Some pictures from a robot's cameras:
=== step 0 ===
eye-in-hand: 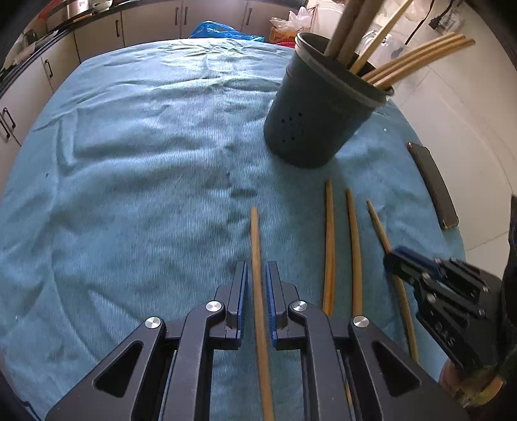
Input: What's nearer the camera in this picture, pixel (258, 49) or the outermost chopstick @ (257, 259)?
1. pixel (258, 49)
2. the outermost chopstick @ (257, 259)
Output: 2
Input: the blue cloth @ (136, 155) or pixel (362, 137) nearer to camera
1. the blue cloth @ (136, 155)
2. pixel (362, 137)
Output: 1
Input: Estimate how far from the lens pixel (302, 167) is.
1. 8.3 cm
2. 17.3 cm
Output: 2
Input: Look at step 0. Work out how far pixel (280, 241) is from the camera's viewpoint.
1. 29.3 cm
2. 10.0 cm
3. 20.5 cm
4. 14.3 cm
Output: 4
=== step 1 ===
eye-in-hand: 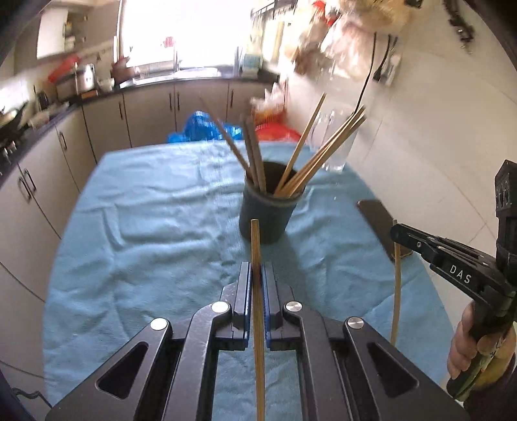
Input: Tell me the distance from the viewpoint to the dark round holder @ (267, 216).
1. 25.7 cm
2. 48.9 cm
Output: 1
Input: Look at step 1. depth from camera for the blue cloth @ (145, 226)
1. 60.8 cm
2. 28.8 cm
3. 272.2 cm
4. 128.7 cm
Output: 2
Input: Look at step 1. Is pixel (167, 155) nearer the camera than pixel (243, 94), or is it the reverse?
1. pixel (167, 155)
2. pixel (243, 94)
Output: 1
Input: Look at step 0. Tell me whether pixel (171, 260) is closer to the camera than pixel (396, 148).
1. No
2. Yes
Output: 2
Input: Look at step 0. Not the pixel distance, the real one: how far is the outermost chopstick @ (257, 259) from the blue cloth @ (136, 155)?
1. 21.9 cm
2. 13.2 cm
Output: 2
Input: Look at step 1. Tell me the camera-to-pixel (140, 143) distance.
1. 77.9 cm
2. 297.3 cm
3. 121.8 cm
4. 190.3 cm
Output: 3
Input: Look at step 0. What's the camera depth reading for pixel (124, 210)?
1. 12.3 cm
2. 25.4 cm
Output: 1
